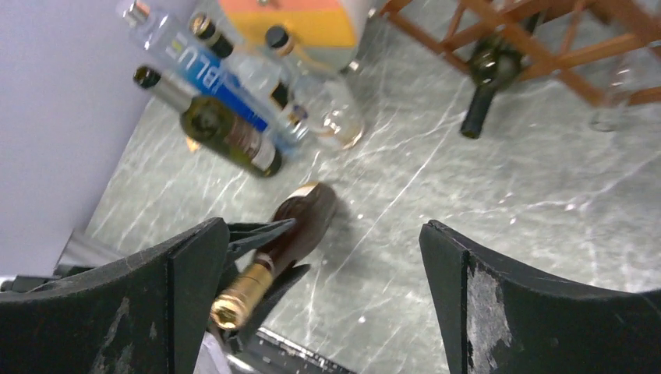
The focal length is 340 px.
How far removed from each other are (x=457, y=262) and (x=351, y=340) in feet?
1.479

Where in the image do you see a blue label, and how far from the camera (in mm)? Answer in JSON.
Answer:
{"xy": [211, 74], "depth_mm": 526}

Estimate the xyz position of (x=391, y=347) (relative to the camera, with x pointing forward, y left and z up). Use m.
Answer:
(0.483, -0.079, -0.232)

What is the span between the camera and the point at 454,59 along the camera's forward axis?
503 millimetres

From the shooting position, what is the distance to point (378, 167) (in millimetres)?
575

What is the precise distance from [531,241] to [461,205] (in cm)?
10.4

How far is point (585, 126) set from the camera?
487mm

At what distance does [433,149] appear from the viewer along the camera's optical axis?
553 mm

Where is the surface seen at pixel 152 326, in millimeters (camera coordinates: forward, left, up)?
(90, 50, -38)

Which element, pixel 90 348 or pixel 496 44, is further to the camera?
pixel 496 44

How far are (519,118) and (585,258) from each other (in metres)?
0.221

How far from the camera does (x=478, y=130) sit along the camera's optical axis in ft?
1.479

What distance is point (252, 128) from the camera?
1.804ft

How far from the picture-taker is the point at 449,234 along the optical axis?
0.389 ft

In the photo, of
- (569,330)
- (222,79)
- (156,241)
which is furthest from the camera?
(156,241)

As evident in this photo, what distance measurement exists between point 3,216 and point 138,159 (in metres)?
0.256

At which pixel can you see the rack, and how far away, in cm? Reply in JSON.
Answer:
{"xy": [538, 51], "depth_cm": 42.2}

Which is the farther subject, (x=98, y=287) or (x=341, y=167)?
(x=341, y=167)

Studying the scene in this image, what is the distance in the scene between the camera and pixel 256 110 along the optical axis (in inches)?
21.47
